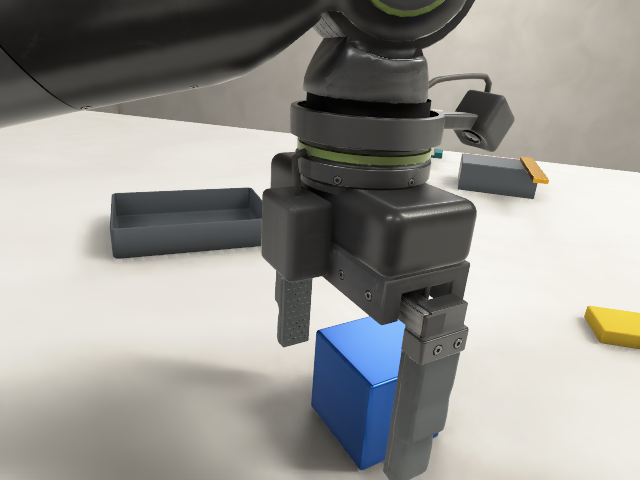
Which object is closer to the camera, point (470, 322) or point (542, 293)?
point (470, 322)

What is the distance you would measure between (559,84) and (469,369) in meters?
4.856

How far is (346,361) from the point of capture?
26.4 centimetres

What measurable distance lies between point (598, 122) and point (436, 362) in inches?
201.71

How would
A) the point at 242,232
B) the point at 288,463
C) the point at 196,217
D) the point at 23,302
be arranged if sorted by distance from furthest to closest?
the point at 196,217 → the point at 242,232 → the point at 23,302 → the point at 288,463

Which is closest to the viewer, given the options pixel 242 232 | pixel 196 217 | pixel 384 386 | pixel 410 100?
pixel 410 100

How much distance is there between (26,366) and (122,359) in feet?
0.208

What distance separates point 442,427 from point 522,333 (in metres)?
0.237

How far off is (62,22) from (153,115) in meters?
5.996

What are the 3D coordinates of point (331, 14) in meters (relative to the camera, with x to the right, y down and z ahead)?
(0.004, -0.083, 0.172)

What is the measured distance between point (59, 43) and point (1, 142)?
99.5 centimetres

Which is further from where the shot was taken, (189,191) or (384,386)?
(189,191)

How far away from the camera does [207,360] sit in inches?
13.83

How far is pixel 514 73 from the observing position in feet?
14.746

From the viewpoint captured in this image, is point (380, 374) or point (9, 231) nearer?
point (380, 374)

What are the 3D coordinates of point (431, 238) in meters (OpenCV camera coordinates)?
(0.044, -0.001, 0.184)

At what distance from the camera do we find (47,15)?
0.498 feet

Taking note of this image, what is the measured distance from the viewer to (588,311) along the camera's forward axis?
43.8 centimetres

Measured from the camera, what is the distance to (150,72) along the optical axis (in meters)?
0.172

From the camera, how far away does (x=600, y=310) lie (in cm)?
43.4

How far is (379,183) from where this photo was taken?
195 millimetres

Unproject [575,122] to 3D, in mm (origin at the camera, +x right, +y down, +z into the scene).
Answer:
(2449, -1126, 4505)

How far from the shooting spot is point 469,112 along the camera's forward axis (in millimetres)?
256
